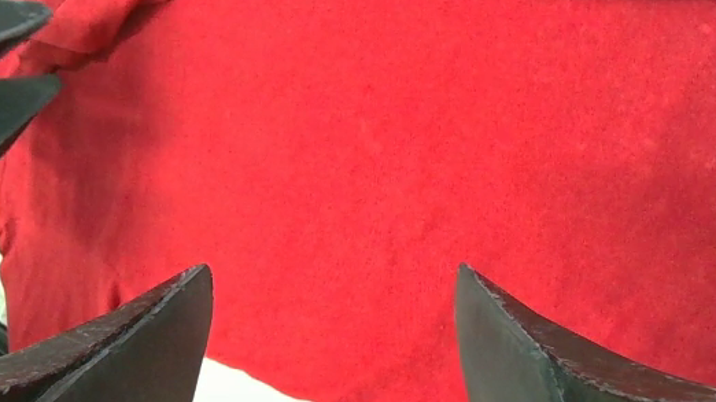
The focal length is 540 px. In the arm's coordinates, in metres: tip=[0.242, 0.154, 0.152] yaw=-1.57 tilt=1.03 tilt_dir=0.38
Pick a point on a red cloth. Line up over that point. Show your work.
Red cloth: pixel (336, 95)
Spot straight below the gripper: (491, 260)
Gap right in the picture ≈ -0.089 m
Gap up in the picture ≈ 0.094 m
Picture right, in the arm's axes = (cos(yaw), sin(yaw)) = (cos(-1.57), sin(-1.57)) = (0.001, -1.000)
Picture up, in the arm's axes = (-sin(yaw), cos(yaw)) = (1.000, 0.001)
Move = gap right · picture right + gap up · picture up = -0.089 · (0.001, -1.000) + 0.094 · (1.000, 0.001) = (0.094, 0.089) m
Target = tip + move = (0.242, 0.154) + (0.094, 0.089) = (0.336, 0.243) m
Distance to move = √(0.094² + 0.089²) = 0.129 m
Lined up before moving (within 0.02 m)? 0.129 ≥ 0.02, so no
